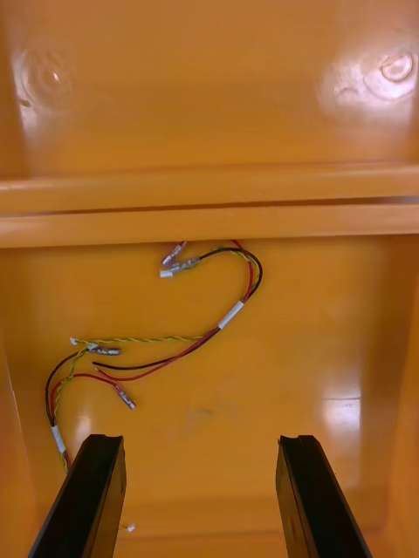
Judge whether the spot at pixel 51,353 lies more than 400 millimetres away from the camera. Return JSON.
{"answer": false}

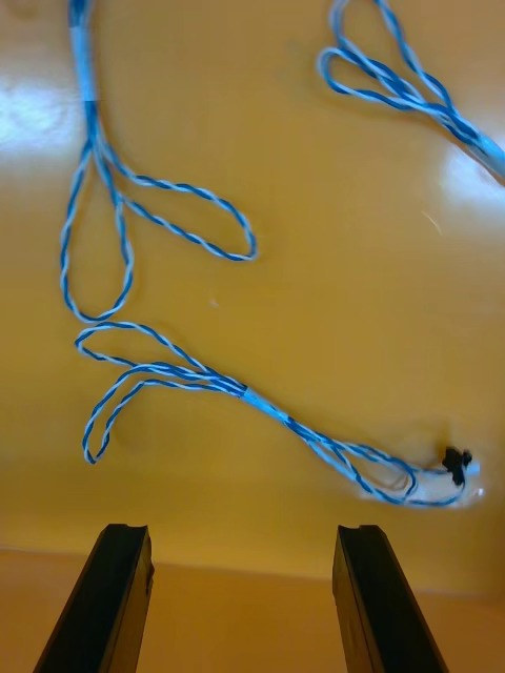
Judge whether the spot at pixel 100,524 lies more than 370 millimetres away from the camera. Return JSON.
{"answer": false}

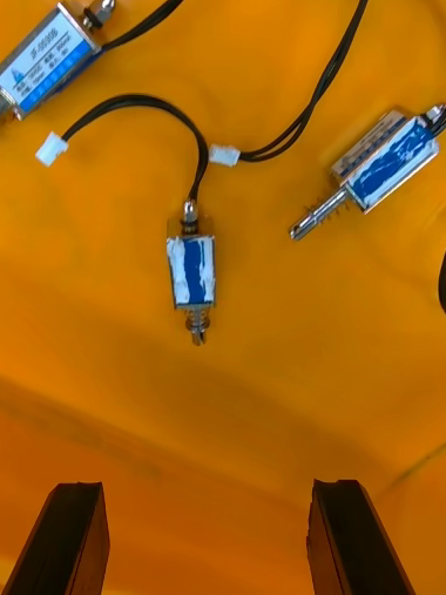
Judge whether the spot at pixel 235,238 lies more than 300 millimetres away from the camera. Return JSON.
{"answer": false}

